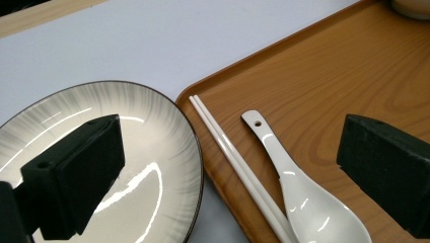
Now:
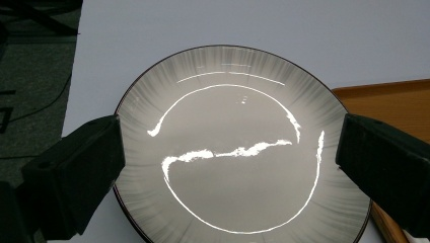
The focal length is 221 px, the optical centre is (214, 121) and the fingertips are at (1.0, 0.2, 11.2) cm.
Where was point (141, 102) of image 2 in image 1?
out of view
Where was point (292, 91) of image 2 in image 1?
[143, 107]
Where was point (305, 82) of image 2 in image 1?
[148, 96]
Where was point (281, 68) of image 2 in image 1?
[124, 90]
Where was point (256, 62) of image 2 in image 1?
[100, 92]
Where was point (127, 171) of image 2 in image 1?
out of view
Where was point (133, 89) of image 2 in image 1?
out of view
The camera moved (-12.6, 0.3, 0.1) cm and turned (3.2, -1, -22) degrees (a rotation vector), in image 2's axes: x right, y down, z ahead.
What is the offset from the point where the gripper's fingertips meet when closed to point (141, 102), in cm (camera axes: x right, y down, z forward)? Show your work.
Match in image 1: out of view, so can't triangulate
Depth by eye ~ 16.8 cm
Right of the camera = (x - centre x) * depth / focal length = (141 - 214) * 16.8 / 221 = -5.5 cm
Down from the camera = (y - centre y) * depth / focal length = (102 - 121) * 16.8 / 221 = -1.4 cm
From the fingertips = (right, down, depth) - fingertips = (-5.5, -1.4, 16.8) - (1.0, 0.2, 11.2) = (-6.5, -1.6, 5.6) cm
Would closing now pinch that exact spot? no
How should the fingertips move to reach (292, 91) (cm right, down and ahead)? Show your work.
Match in image 1: (143, 107)
Lens distortion: small
Without the rotation = (143, 107) rotated by (-3.2, 1, 22) degrees = (155, 95)
Parallax in x = 155 - 292 = -137 px
Pixels from centre = 155 - 214 = -59 px
Depth = (focal length * move right - pixels from centre * move ahead) / parallax = (221 * (-12.6) - (-59) * 0.1) / (-137) = (-2784.6 - (-5.9)) / (-137) = -2778.7 / (-137) = 20.3 cm
Right of the camera = (x - centre x) * depth / focal length = (292 - 214) * 20.3 / 221 = 7.2 cm
Down from the camera = (y - centre y) * depth / focal length = (91 - 121) * 20.3 / 221 = -2.8 cm
From the fingertips = (right, down, depth) - fingertips = (7.2, -2.8, 20.3) - (1.0, 0.2, 11.2) = (6.2, -3.0, 9.1) cm
Would closing now pinch that exact spot? no
